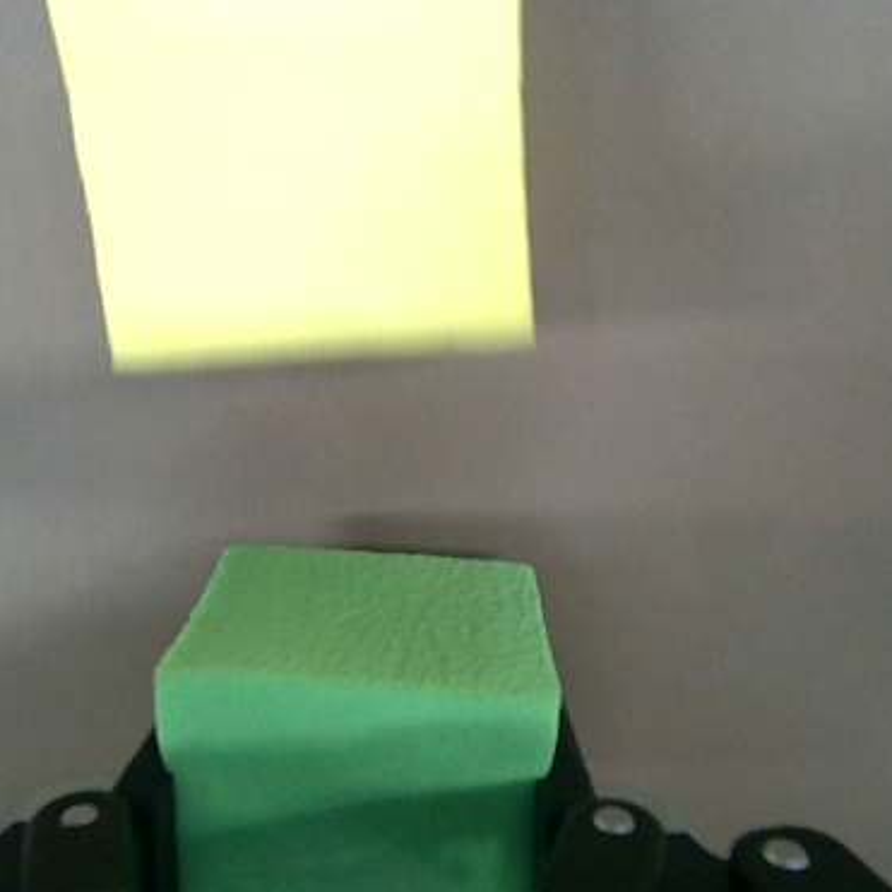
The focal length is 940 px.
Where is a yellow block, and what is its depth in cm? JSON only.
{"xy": [294, 121], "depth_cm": 13.6}
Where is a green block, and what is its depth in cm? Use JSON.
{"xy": [352, 751], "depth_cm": 12.3}
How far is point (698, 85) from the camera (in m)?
0.174
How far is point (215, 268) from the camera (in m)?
0.145
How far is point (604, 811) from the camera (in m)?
0.116
